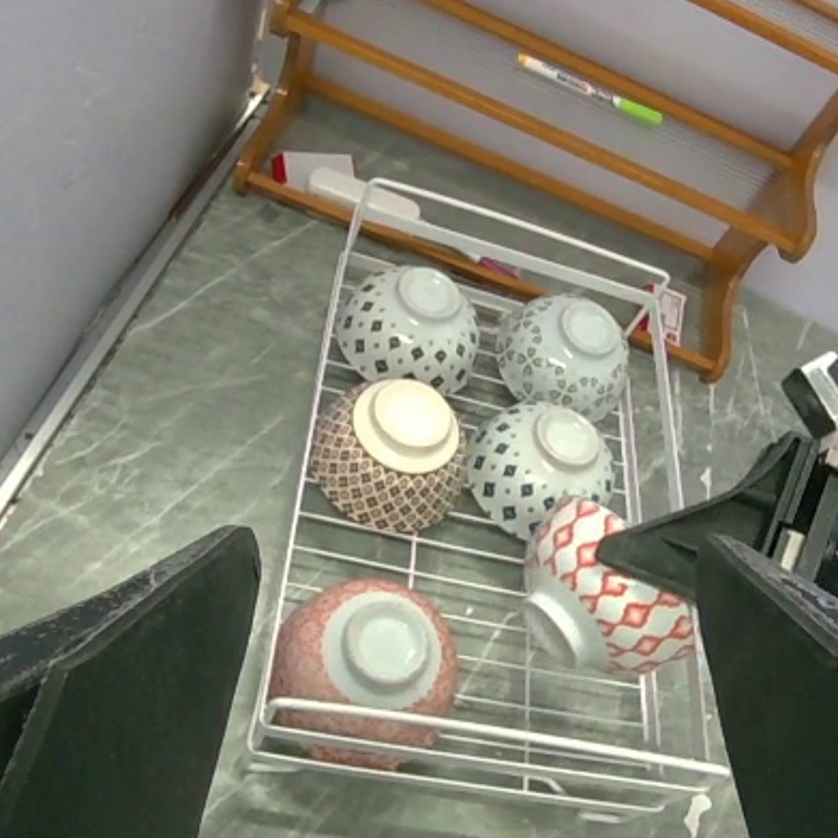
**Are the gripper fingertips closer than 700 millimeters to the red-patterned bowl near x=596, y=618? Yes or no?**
yes

